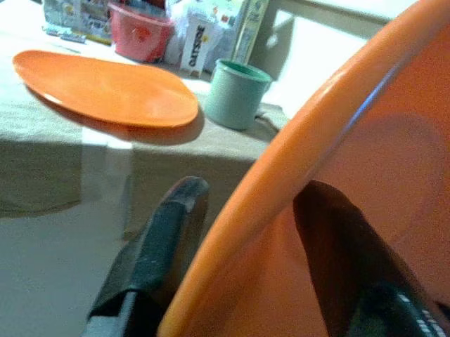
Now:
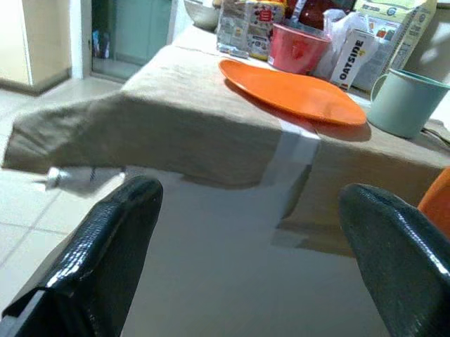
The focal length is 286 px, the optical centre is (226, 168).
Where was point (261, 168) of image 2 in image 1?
[71, 187]
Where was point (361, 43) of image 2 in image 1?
[202, 28]
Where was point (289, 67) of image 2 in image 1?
[133, 54]
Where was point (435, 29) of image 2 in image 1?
[274, 15]
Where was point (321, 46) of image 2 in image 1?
[164, 31]
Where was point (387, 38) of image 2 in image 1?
[231, 23]
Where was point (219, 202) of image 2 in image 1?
[37, 228]
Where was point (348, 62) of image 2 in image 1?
[194, 48]
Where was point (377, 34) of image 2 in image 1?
[222, 19]
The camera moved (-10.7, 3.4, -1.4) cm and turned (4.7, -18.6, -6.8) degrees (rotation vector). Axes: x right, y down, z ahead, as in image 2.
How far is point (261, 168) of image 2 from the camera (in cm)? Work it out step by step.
Match in image 1: (71, 187)
Lens distortion: small
Without the rotation = (71, 187) rotated by (-4.7, 18.6, 6.8) degrees = (173, 196)
Disparity in x = 173 - 261 = -88 px
Pixels from centre = 173 - 226 = -53 px
Depth = (focal length * move right - pixels from centre * move ahead) / disparity = (286 * (-10.7) - (-53) * (-1.4)) / (-88) = (-3060.2 - 74.2) / (-88) = -3134.4 / (-88) = 35.6 cm
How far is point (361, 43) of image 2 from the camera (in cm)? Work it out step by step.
Match in image 1: (202, 28)
Lens distortion: small
Without the rotation = (202, 28) rotated by (-4.7, 18.6, 6.8) degrees = (311, 56)
Disparity in x = 311 - 361 = -50 px
Pixels from centre = 311 - 226 = 85 px
Depth = (focal length * move right - pixels from centre * move ahead) / disparity = (286 * (-10.7) - 85 * (-1.4)) / (-50) = (-3060.2 - (-119)) / (-50) = -2941.2 / (-50) = 58.8 cm
